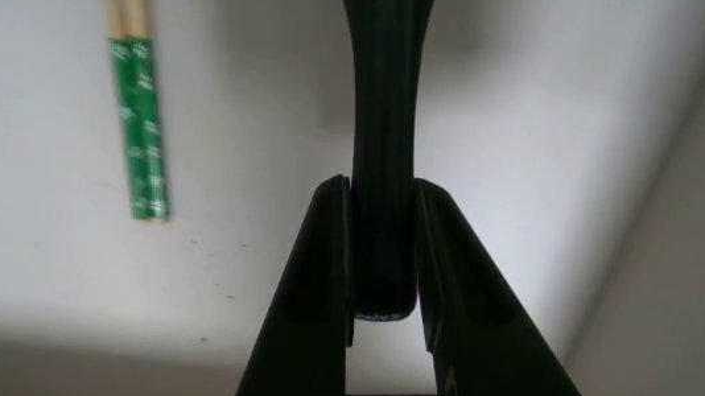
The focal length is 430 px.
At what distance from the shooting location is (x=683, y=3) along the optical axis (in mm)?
162

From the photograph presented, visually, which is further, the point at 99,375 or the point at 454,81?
the point at 99,375

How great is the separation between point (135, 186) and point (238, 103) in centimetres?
5.6

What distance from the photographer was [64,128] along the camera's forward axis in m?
0.174

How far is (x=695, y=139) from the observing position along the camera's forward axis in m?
0.171

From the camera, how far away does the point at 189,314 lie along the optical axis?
0.706 feet

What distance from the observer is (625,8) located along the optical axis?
0.534ft

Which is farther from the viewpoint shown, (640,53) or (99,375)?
(99,375)

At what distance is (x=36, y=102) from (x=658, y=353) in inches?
10.56

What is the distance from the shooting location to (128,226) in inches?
7.61

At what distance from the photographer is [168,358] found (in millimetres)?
228

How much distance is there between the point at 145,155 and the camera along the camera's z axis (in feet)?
0.566

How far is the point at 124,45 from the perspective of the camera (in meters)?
0.155

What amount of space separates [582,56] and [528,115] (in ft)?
0.096

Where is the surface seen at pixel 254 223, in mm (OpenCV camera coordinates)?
(-44, 12, 194)

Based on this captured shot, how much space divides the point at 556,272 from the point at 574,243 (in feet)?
0.055

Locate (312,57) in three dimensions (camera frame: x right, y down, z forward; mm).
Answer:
(-15, -53, 164)

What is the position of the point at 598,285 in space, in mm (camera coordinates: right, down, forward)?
(120, 43, 210)

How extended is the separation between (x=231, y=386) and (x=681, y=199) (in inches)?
9.17
